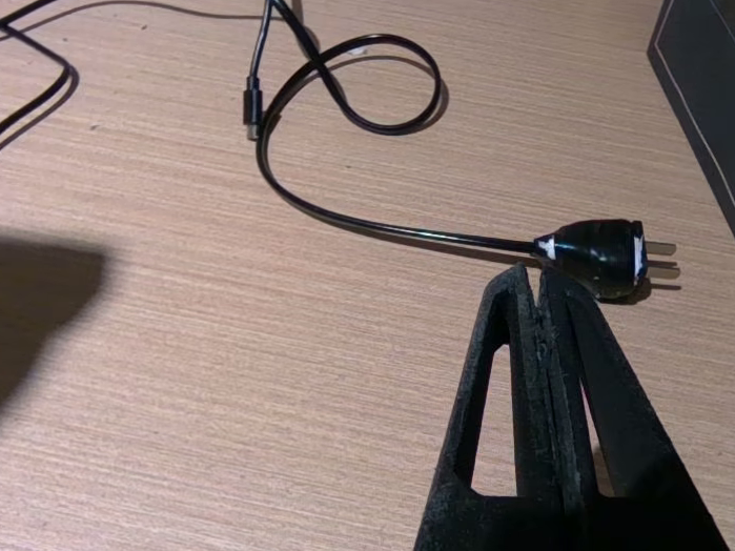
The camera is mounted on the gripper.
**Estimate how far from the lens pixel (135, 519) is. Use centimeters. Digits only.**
21.2

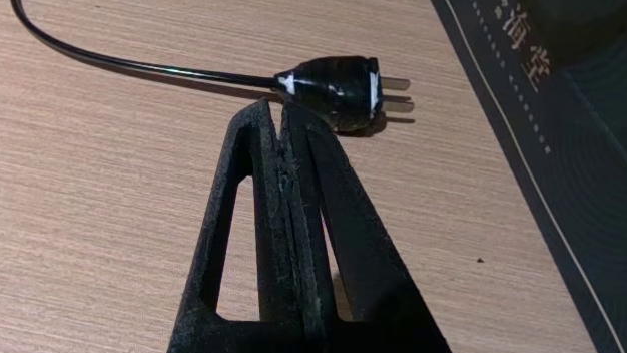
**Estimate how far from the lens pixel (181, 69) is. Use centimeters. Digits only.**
26.1

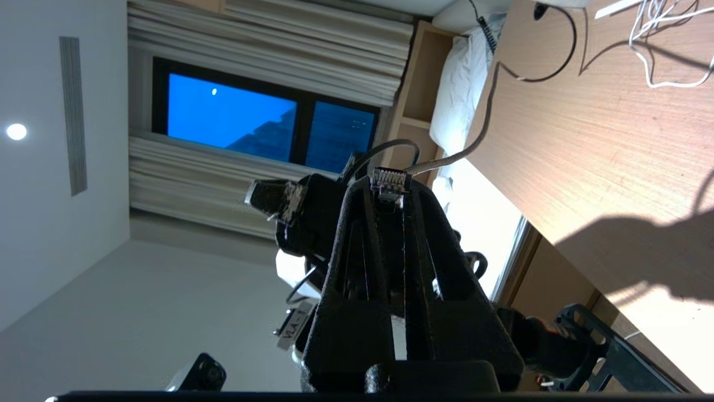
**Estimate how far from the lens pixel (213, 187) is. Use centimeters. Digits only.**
291.7

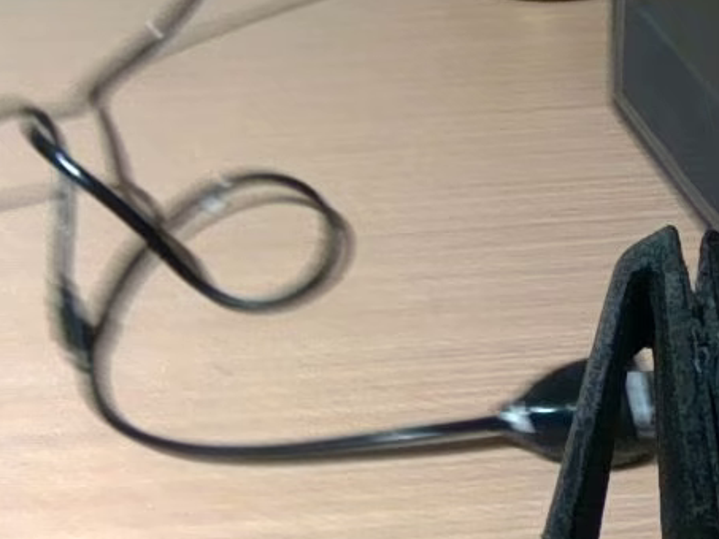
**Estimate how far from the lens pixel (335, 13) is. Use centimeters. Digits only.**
47.7

